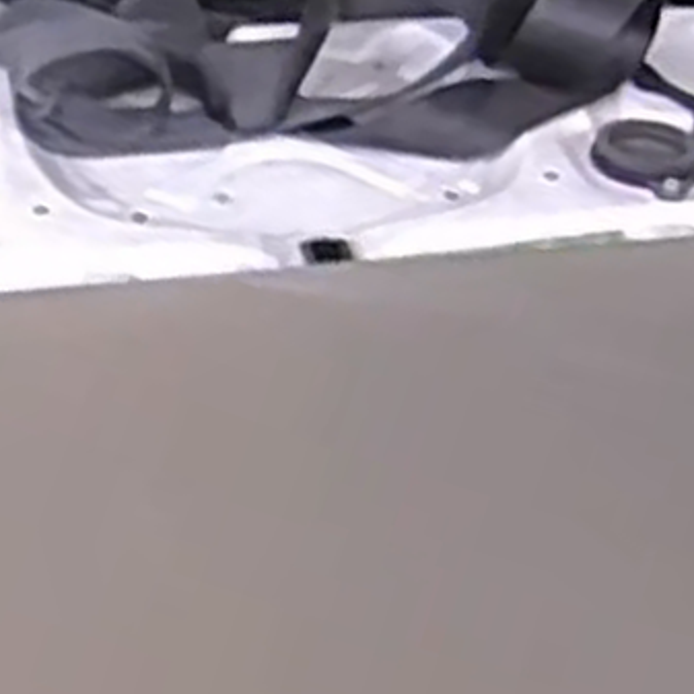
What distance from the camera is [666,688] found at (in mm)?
592

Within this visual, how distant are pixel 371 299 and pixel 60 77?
34.7 centimetres

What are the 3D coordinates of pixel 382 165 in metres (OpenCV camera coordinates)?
(0.019, -0.097, 0.871)

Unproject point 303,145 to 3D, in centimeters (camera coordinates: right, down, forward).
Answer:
(-2.3, -10.8, 88.0)

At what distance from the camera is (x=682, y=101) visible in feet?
2.999

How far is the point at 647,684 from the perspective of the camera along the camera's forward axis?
595 millimetres

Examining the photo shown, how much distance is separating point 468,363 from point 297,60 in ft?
1.051

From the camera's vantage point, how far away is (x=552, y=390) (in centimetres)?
62.6

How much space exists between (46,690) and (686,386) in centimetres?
27.6

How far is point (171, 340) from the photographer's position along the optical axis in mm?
634

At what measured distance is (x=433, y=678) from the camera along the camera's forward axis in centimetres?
62.4

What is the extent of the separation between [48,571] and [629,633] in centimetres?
22.6

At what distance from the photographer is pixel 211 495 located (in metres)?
0.638

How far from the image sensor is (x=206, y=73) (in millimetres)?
890

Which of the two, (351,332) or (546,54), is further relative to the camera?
(546,54)

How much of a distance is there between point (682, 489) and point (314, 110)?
15.03 inches

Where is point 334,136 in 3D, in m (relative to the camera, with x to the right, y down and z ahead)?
(-0.006, -0.114, 0.891)

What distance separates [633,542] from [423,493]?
86 mm

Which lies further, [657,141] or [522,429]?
[657,141]

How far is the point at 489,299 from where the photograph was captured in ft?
2.079

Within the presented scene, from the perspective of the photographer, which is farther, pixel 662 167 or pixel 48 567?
pixel 662 167
